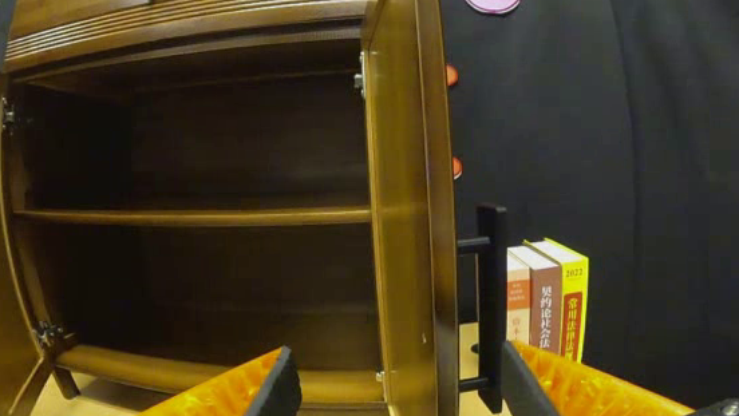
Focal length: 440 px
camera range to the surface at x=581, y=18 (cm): 97.7
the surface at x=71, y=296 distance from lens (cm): 65.0
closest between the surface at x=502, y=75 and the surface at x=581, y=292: surface at x=581, y=292
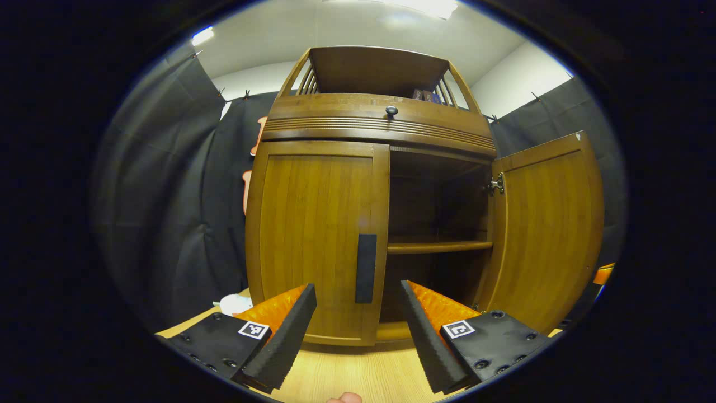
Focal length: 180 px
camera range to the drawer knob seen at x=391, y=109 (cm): 32.3
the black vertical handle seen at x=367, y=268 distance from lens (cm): 29.0
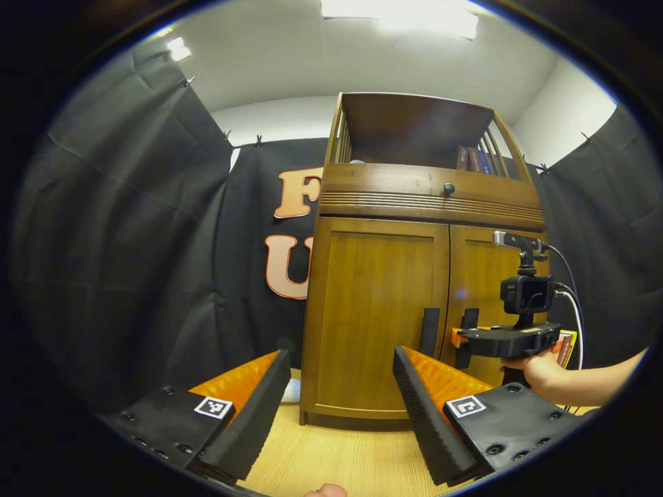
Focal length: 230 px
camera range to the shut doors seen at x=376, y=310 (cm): 40.8
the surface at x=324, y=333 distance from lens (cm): 41.5
